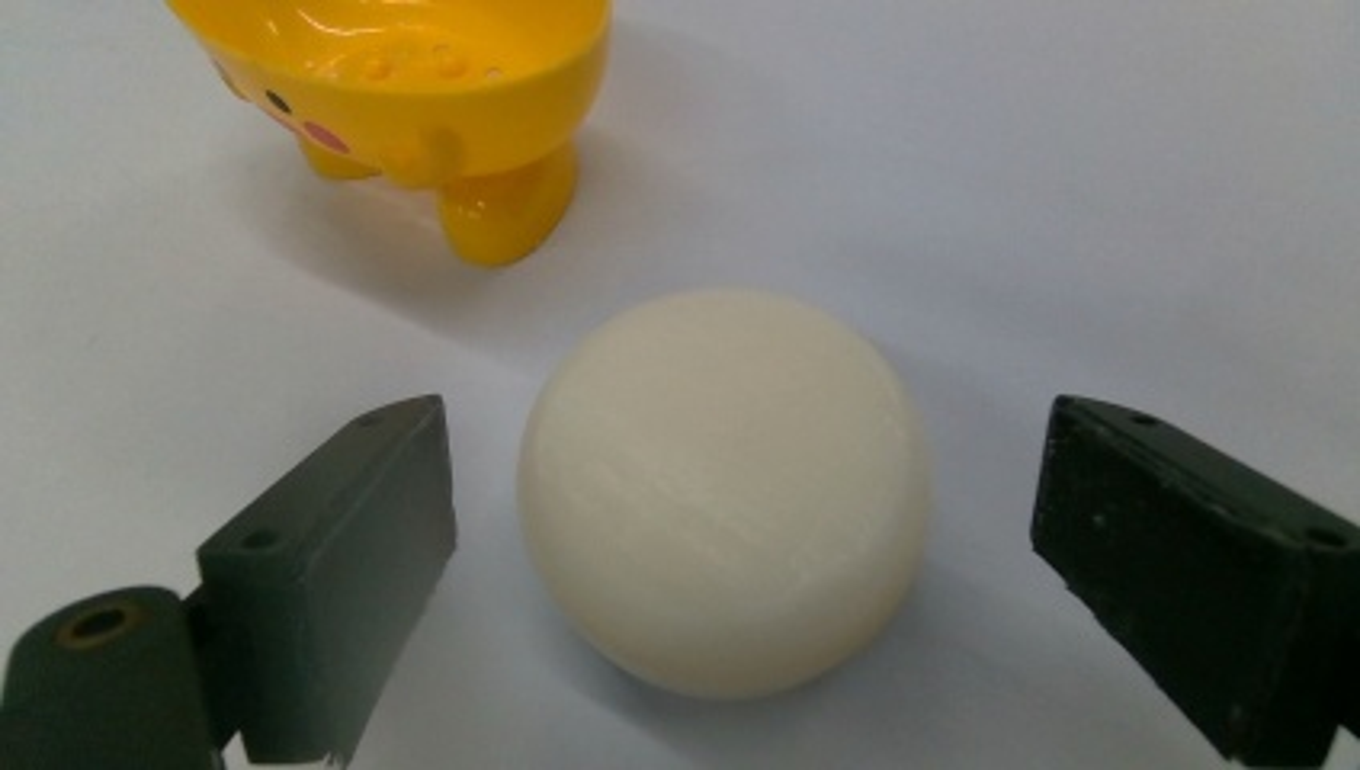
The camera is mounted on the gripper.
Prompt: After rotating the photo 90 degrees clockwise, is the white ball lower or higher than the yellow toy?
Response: lower

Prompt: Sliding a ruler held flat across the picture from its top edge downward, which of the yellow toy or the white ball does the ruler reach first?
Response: the yellow toy

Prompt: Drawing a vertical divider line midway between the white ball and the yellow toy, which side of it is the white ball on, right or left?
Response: right

